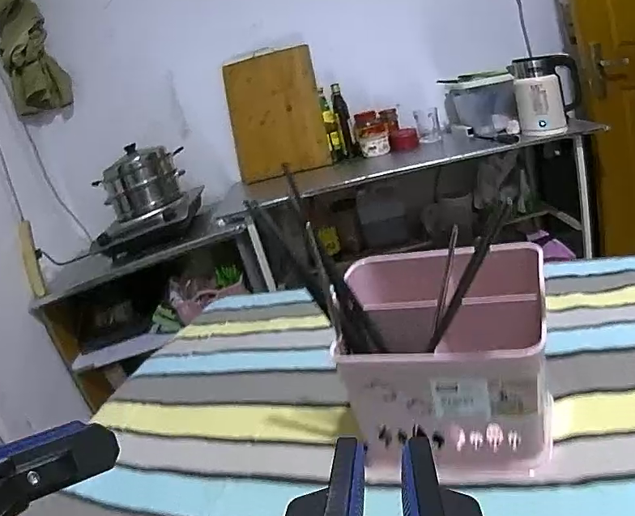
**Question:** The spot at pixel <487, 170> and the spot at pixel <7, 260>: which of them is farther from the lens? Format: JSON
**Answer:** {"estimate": "spot at pixel <487, 170>"}

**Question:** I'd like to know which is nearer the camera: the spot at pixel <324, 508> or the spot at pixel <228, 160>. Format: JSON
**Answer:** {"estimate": "spot at pixel <324, 508>"}

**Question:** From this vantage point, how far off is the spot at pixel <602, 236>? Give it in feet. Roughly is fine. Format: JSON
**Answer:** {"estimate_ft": 5}

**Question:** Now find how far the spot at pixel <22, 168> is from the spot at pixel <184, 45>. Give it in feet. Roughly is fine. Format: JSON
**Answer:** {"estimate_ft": 2}

